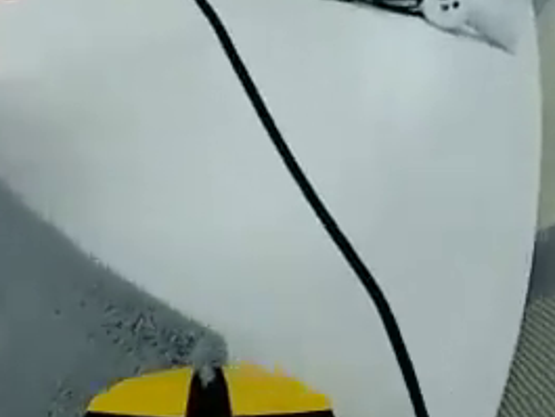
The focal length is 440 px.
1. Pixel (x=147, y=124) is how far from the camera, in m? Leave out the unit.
0.265
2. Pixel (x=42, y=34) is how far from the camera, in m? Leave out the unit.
0.343
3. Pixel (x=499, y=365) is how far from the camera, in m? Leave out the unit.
0.179
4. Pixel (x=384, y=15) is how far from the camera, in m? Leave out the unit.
0.515
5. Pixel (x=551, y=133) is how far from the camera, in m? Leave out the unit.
2.262
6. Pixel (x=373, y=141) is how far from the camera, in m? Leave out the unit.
0.293
